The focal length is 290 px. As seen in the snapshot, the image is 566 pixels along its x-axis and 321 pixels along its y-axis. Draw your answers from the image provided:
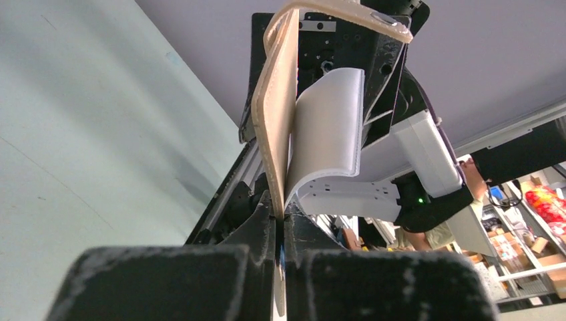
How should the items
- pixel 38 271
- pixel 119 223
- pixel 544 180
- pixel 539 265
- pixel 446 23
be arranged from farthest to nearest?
pixel 544 180 → pixel 539 265 → pixel 446 23 → pixel 119 223 → pixel 38 271

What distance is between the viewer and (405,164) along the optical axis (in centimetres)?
79.9

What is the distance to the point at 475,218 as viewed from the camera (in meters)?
0.914

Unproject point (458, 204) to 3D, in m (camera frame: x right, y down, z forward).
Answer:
(0.280, 0.070, 0.462)

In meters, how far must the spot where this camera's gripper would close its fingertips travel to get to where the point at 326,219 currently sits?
0.840

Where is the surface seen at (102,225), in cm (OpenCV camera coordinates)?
(-24.2, 8.6, 37.7)

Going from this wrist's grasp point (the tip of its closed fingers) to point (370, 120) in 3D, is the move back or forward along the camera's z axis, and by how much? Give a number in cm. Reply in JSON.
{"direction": "forward", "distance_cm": 8.6}

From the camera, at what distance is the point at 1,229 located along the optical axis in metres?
0.295

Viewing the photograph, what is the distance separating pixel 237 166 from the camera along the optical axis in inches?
27.01

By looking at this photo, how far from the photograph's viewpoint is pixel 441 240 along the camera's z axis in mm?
1342

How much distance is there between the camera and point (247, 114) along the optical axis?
0.794 ft

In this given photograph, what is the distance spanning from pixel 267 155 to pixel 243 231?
26 millimetres

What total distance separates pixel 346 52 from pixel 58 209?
14.73 inches

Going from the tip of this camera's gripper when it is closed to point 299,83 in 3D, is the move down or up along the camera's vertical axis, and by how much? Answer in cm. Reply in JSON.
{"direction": "up", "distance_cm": 9.3}

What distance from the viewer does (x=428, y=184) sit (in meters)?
0.454

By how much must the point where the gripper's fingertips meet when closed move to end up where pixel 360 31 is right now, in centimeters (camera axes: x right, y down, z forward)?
(6.5, -12.7, 9.0)

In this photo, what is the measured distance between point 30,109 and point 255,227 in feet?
1.401

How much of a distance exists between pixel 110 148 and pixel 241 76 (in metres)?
0.396

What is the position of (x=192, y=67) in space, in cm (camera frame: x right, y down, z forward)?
(-23.5, -23.6, 72.8)

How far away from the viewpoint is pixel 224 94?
0.766m

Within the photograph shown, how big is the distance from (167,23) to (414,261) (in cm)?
80.8

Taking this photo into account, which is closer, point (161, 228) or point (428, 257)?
point (428, 257)

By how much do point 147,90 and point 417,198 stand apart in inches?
20.95

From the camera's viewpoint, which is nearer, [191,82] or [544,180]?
[191,82]

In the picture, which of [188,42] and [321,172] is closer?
[321,172]

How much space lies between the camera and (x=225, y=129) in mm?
715

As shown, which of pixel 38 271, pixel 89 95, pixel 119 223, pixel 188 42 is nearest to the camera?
pixel 38 271
